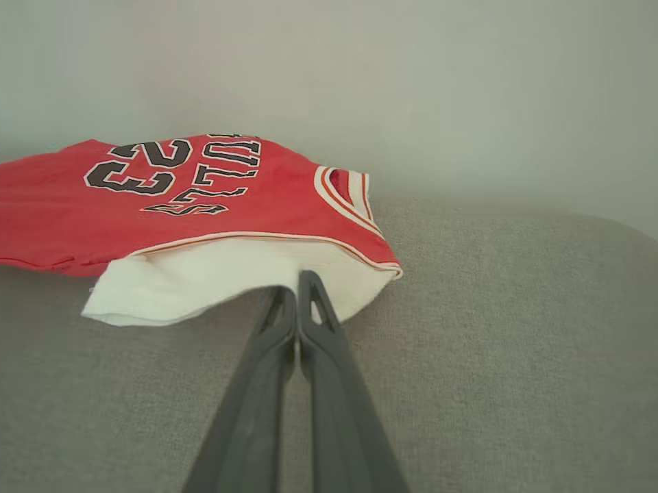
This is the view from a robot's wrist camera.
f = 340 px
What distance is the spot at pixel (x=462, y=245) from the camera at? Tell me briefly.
About 0.335 m from the camera.
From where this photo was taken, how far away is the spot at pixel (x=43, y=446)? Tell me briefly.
0.185 m, roughly.
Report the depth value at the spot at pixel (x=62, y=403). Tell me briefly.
I'd estimate 0.202 m.
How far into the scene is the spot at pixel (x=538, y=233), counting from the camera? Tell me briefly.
0.363 m.
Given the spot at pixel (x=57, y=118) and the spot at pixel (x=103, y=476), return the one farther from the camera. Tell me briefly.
The spot at pixel (x=57, y=118), by depth.
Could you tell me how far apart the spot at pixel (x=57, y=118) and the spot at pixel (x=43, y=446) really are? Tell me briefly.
Looks like 0.533 m.
